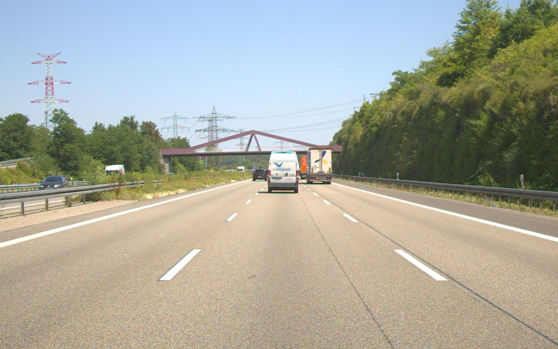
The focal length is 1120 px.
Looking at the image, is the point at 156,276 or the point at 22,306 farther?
the point at 156,276

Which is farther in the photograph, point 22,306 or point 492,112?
point 492,112

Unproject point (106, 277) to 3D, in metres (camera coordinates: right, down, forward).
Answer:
(-2.43, 1.43, 15.75)

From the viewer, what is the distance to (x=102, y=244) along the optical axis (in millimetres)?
22448

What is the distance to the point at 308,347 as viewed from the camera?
969cm

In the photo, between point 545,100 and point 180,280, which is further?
point 545,100

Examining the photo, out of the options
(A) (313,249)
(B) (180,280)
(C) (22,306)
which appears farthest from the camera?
(A) (313,249)

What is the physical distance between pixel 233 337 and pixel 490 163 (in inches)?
2385

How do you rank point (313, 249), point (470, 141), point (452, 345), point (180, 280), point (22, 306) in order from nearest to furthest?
point (452, 345), point (22, 306), point (180, 280), point (313, 249), point (470, 141)

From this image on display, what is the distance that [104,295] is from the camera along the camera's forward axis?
1352 centimetres

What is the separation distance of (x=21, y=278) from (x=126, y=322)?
4641 millimetres

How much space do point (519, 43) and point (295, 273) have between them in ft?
215

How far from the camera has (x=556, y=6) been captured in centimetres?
7743

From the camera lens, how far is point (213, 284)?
1488 centimetres

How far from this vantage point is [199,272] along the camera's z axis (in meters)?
16.7

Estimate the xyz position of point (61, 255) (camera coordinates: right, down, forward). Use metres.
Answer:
(-3.77, 1.40, 19.45)

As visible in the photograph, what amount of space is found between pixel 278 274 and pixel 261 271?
29.5 inches

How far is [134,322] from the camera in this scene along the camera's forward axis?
11088 millimetres

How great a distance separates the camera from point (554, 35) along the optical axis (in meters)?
70.8

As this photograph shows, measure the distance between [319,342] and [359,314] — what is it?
1.87 meters

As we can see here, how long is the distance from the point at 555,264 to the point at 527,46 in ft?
178

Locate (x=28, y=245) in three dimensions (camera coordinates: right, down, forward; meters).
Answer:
(-4.86, 1.37, 21.80)

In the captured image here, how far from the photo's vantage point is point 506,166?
6246cm
